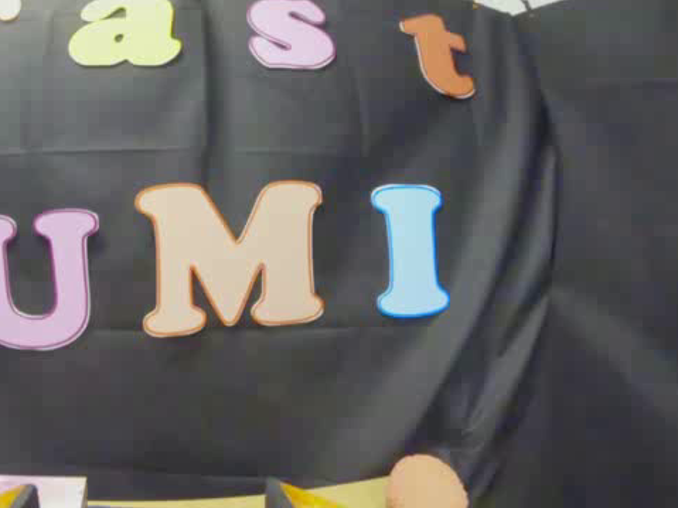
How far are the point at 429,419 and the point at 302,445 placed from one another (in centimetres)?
31.0

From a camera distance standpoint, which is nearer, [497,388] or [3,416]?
[3,416]

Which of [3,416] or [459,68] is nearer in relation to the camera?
[3,416]

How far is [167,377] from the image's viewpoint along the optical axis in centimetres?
80.3

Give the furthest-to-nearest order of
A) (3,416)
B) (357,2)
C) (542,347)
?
(542,347), (357,2), (3,416)

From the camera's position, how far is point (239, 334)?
859 millimetres

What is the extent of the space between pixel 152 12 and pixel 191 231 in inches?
22.10

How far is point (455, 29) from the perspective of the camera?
1098mm

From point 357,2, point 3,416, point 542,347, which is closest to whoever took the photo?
point 3,416

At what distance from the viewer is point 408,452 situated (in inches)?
38.81

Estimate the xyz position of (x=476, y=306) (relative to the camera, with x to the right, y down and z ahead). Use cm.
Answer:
(32.6, 12.4, 104.6)

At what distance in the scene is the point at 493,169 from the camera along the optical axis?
1.093 metres

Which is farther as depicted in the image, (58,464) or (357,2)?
(357,2)

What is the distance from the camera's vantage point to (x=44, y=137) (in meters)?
0.724

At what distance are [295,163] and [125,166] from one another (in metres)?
0.329

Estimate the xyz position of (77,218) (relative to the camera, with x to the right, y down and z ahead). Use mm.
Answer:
(-466, -86, 745)

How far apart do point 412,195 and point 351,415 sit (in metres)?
0.551

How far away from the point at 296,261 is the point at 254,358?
0.233m

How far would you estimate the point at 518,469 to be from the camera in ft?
3.544

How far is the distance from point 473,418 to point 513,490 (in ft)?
1.015

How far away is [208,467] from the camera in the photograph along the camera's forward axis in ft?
2.715

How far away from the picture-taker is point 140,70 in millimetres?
801

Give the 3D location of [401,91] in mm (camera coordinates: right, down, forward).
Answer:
(171, -424, 1017)
